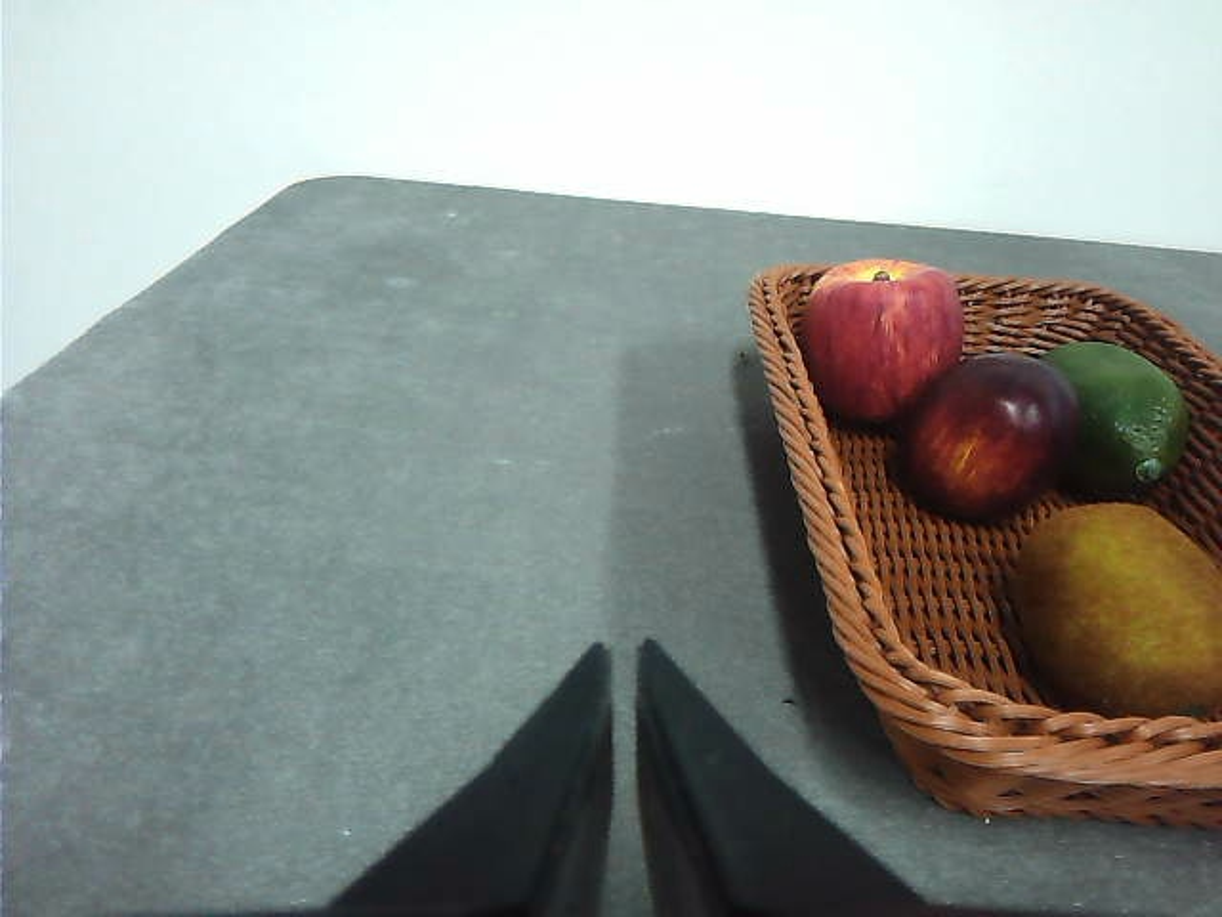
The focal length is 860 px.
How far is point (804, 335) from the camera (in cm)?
39.6
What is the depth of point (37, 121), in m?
0.680
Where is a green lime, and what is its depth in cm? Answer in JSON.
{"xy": [1131, 405], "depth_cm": 33.7}
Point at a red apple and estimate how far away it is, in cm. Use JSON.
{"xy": [881, 335], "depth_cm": 36.4}
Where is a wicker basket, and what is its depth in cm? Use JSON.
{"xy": [913, 581], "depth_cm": 31.1}
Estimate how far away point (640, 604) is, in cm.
30.4
